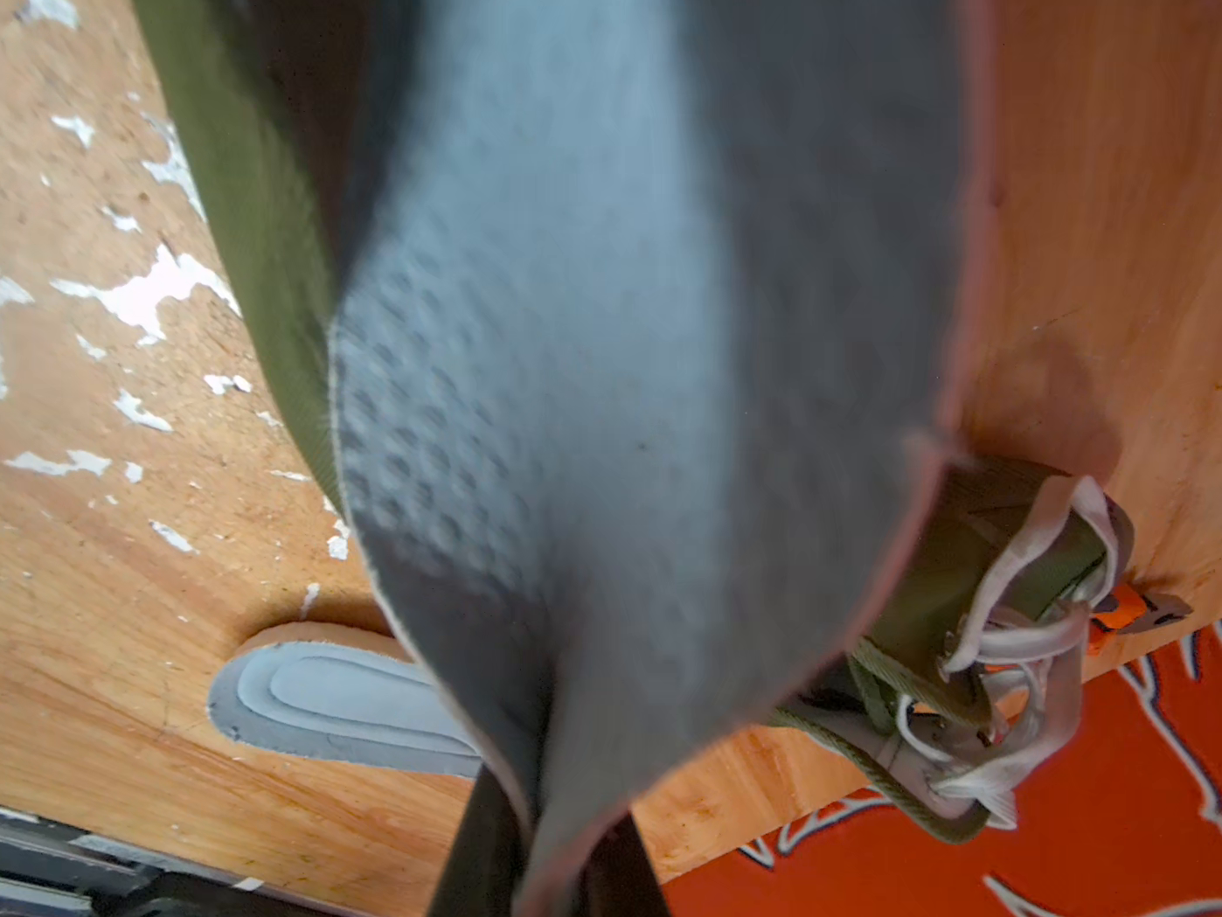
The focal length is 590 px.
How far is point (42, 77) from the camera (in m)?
0.107
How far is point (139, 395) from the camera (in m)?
0.144
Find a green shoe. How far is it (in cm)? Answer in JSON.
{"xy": [1022, 553], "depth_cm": 18.3}
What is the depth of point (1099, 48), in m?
0.153
